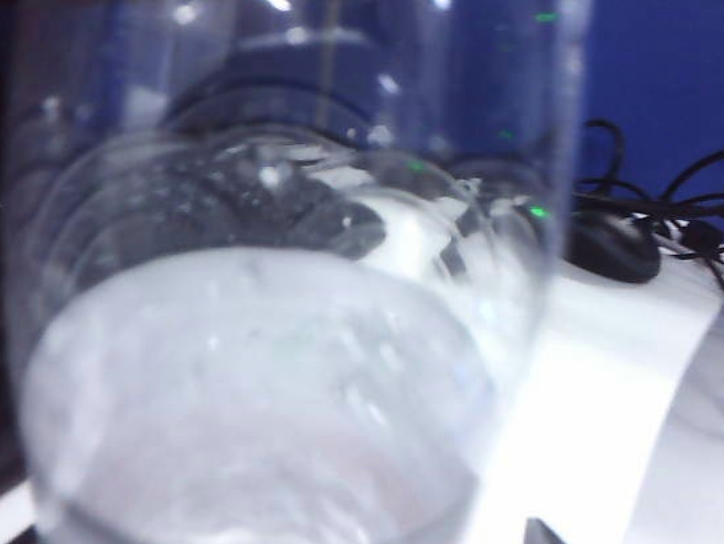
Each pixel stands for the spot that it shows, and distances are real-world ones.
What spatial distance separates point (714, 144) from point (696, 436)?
29.1 cm

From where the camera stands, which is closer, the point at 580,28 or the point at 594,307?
the point at 594,307

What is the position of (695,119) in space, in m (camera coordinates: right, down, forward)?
(0.297, -0.136, 0.550)

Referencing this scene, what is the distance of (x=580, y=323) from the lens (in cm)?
34.8

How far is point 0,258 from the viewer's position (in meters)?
0.26

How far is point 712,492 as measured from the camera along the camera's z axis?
1.141 feet

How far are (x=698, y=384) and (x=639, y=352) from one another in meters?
0.14

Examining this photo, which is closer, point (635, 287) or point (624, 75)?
point (635, 287)

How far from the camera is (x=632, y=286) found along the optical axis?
40.5 cm

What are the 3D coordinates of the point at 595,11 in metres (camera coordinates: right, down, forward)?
(0.211, -0.236, 0.558)

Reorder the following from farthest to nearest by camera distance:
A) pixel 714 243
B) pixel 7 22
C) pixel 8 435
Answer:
pixel 714 243, pixel 7 22, pixel 8 435

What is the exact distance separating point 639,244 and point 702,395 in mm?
117

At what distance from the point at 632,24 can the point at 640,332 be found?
33.3cm

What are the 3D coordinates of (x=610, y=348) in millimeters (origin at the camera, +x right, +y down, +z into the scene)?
(133, 41, 329)

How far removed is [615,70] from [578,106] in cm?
4.4

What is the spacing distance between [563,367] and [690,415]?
155 mm

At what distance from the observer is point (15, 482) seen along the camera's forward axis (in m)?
0.20

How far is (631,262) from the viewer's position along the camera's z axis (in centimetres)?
40.1

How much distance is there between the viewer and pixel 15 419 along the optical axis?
208mm

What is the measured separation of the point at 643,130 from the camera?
574 millimetres

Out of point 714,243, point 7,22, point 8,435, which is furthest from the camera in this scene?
point 714,243

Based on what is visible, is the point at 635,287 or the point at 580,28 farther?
the point at 580,28

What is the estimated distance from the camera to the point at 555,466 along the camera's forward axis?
248 mm
